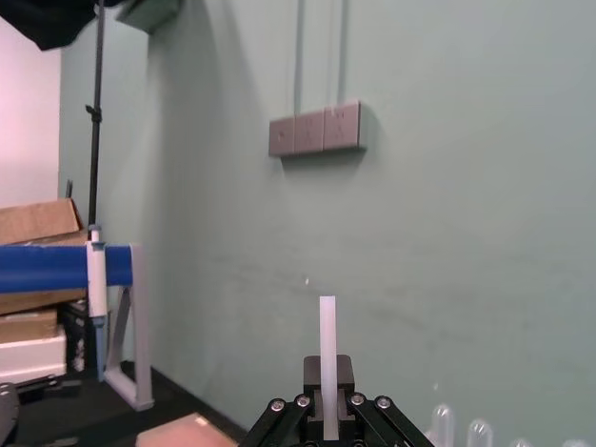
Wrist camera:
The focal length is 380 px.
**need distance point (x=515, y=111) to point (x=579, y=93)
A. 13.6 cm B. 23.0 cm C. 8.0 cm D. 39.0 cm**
C. 8.0 cm

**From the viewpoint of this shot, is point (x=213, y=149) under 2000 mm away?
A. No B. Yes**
B. Yes

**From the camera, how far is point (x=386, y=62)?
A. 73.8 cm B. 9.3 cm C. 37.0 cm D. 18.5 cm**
A. 73.8 cm

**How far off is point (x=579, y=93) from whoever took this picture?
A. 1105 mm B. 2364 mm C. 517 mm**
C. 517 mm

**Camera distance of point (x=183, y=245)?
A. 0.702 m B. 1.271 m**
B. 1.271 m

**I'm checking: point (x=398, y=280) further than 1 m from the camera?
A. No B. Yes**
A. No

